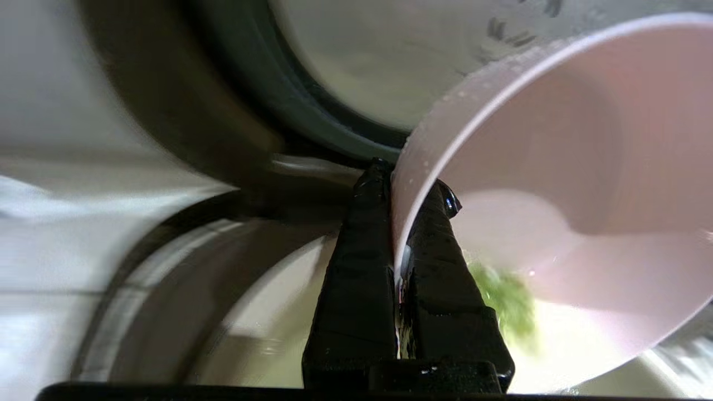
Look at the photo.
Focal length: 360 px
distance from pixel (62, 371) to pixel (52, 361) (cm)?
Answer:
approximately 0.9 cm
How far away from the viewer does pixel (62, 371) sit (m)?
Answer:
approximately 0.220 m
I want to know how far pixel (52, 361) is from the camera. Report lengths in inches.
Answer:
approximately 8.6 in
